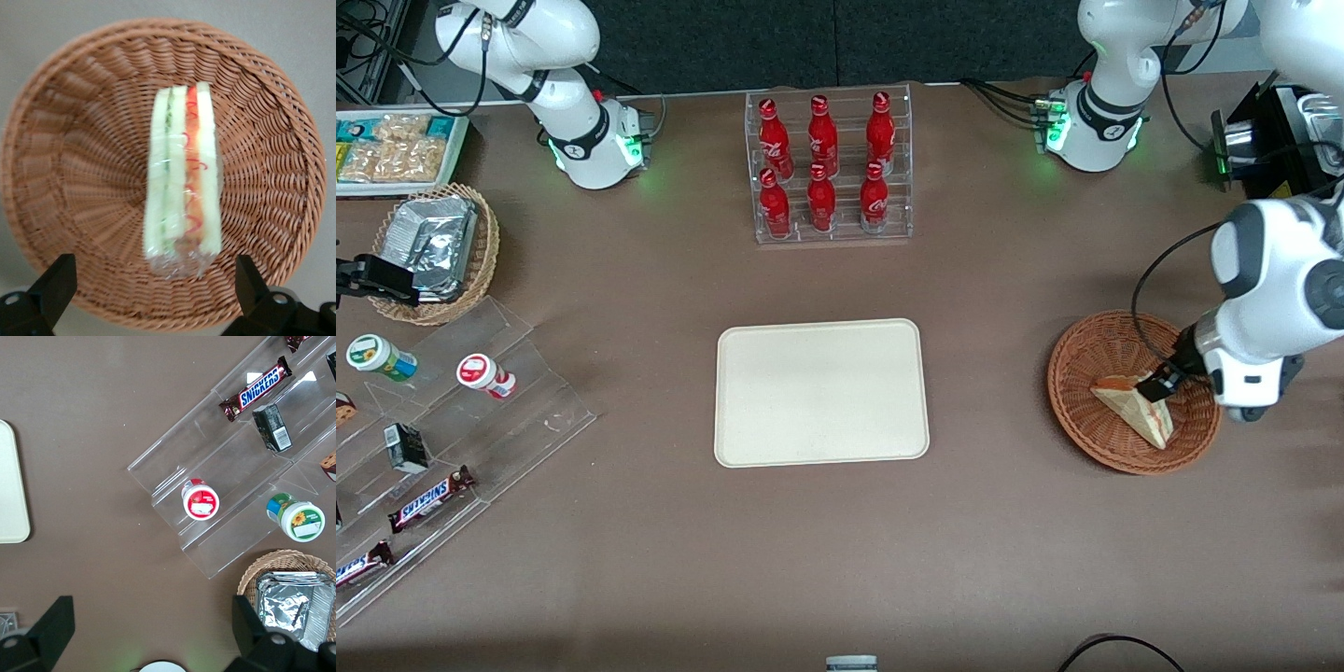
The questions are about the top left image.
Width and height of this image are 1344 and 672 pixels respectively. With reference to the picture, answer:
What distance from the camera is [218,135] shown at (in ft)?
0.879

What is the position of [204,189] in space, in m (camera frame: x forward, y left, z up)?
(0.181, -0.025, -0.014)

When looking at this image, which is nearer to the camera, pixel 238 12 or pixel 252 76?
pixel 252 76

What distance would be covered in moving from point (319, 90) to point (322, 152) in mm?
78

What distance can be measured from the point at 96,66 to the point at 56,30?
2.74 inches

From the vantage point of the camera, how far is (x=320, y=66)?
0.257 m

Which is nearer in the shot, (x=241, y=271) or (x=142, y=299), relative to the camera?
(x=241, y=271)

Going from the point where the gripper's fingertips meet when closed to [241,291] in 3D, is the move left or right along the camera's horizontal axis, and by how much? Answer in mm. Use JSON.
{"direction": "right", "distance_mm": 42}

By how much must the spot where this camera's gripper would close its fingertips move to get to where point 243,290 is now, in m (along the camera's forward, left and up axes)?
(-0.036, -0.042, -0.004)

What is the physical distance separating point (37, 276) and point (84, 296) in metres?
0.091

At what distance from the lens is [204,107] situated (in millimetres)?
223

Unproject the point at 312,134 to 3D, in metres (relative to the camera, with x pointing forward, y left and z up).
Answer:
(0.219, -0.119, 0.028)

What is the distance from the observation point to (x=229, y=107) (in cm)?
26.1

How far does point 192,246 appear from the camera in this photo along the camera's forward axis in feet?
0.547

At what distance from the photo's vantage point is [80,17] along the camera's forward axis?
0.264m

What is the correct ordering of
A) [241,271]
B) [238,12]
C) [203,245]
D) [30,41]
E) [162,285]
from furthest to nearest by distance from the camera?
[162,285] > [30,41] > [238,12] > [203,245] > [241,271]

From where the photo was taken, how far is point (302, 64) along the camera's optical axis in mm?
258

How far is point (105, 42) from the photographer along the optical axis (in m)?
0.219

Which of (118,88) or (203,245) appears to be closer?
(203,245)

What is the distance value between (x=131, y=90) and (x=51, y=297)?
0.198m

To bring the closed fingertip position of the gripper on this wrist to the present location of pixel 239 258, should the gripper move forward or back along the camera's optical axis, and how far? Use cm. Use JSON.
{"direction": "back", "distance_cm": 2.5}

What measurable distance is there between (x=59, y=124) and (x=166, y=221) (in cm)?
16.6

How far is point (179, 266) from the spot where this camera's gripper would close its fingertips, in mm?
18

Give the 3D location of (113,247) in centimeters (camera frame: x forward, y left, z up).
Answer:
(30.9, 6.1, -9.1)

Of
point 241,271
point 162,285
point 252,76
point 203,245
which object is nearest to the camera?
point 241,271

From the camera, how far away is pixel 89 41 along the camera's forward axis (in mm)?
220

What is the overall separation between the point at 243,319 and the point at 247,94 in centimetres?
19.9
